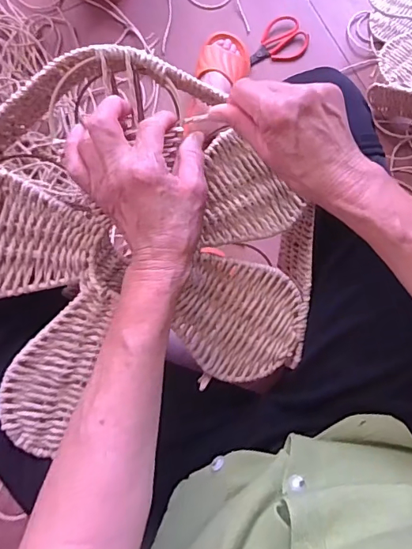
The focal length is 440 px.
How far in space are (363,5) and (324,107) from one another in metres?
0.683

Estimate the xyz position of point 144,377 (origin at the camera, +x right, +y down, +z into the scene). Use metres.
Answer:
(-0.039, 0.065, 0.358)

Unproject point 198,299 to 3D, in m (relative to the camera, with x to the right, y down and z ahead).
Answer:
(-0.002, 0.017, 0.443)

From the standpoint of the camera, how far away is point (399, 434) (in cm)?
40.1

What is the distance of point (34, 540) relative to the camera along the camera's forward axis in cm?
33.8

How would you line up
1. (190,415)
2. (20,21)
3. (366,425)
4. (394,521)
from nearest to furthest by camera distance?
(394,521) → (366,425) → (190,415) → (20,21)

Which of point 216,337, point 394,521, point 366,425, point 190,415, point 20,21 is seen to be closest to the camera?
point 394,521

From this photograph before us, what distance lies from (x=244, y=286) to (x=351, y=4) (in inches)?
27.98

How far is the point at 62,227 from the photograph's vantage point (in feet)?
1.335

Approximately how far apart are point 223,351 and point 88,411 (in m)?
0.142

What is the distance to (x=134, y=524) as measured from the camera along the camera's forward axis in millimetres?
359

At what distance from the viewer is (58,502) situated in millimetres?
341

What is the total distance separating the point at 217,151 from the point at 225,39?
52.5cm

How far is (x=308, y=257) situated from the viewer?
1.492ft

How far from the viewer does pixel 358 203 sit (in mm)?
316

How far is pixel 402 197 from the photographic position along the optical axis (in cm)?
31.8

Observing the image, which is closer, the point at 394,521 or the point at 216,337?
the point at 394,521

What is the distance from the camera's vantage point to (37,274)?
0.420m

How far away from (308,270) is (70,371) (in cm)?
22.9

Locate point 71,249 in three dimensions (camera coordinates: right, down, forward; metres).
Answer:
(-0.111, -0.029, 0.416)

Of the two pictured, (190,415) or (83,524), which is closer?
(83,524)

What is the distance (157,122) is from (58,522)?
0.880 ft
